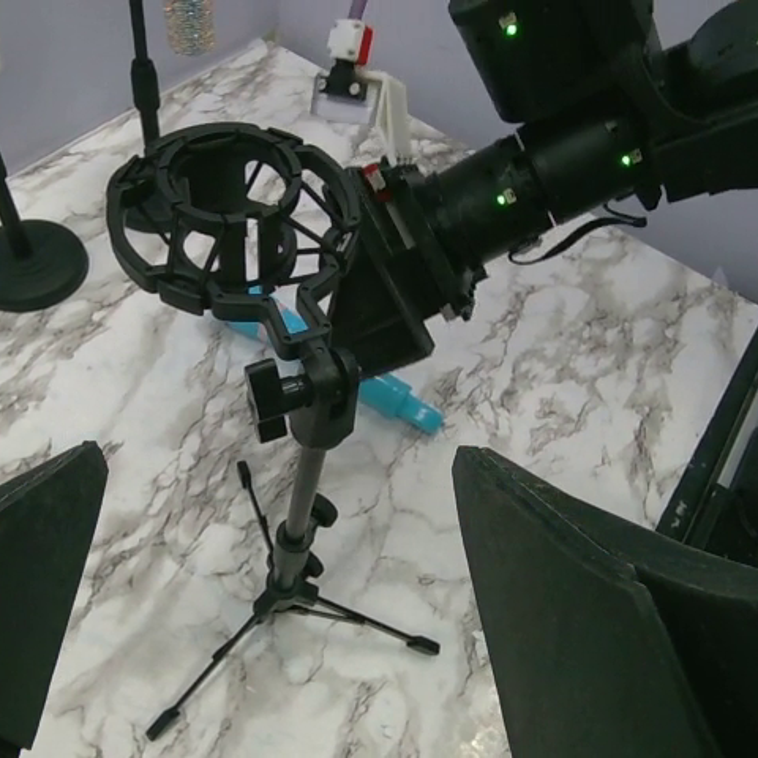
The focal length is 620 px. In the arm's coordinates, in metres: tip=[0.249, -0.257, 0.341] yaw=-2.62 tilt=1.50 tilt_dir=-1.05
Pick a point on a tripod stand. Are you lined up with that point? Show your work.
Tripod stand: pixel (316, 398)
Spot straight below the gripper: (259, 694)
Offset right in the picture ≈ 0.011 m
Offset up in the picture ≈ 0.034 m
Picture right, in the arm's axes = (cos(yaw), sin(yaw)) = (cos(-2.62), sin(-2.62)) = (-0.867, -0.498)
Picture up, in the arm's axes = (-sin(yaw), cos(yaw)) = (0.498, -0.867)
Move = offset right × picture right + offset up × picture up = 0.011 × (-0.867, -0.498) + 0.034 × (0.498, -0.867) = (0.007, -0.035) m
Target = tip + move = (0.249, -0.257) + (0.007, -0.035) = (0.256, -0.292) m
Distance to move = √(0.007² + (-0.035)²) = 0.036 m
Lined up (within 0.02 m)? 0.036 ≥ 0.02, so no
